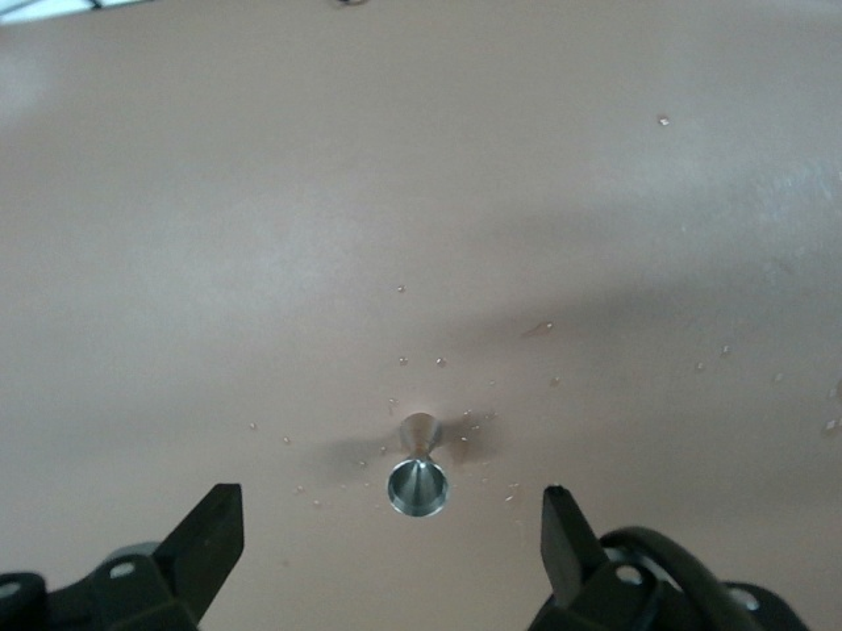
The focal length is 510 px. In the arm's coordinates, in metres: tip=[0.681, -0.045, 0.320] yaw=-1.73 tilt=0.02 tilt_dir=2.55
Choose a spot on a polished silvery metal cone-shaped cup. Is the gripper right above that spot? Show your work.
Polished silvery metal cone-shaped cup: pixel (419, 489)
Where the gripper would land: (417, 349)
Offset right in the picture ~ 0.002 m
Offset up in the picture ~ -0.093 m
Picture right, in the arm's axes = (cos(yaw), sin(yaw)) = (cos(-1.73), sin(-1.73)) = (-0.159, -0.987)
Picture up, in the arm's axes = (-sin(yaw), cos(yaw)) = (0.987, -0.159)
Move = offset right * picture right + offset up * picture up = 0.002 * (-0.159, -0.987) + (-0.093) * (0.987, -0.159) = (-0.092, 0.013) m
Target = tip + move = (0.681, -0.045) + (-0.092, 0.013) = (0.589, -0.032) m
Distance to move = sqrt((-0.092)**2 + 0.013**2) = 0.093 m
Lined up (within 0.02 m)? 0.093 >= 0.02, so no
